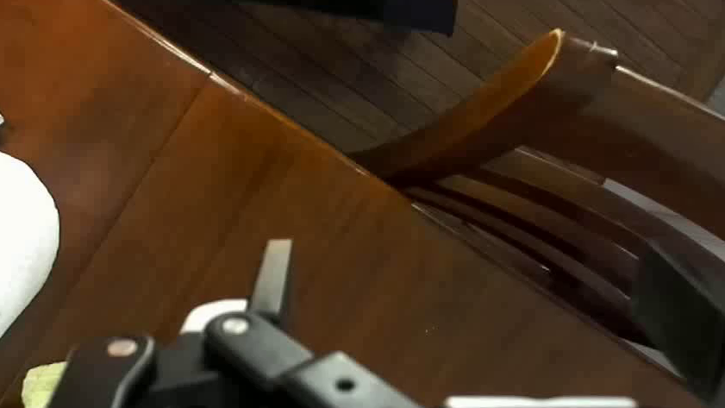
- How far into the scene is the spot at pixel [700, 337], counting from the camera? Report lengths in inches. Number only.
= 5.2
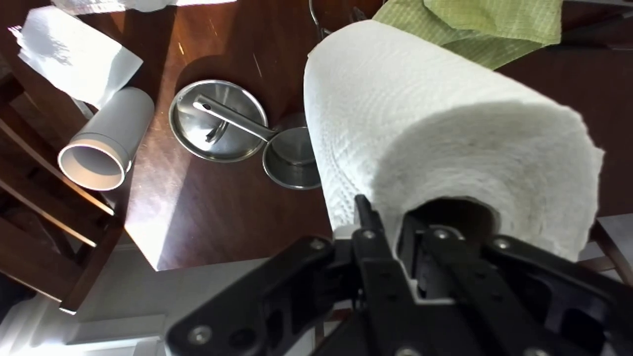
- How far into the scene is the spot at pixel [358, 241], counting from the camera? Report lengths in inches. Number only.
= 4.9
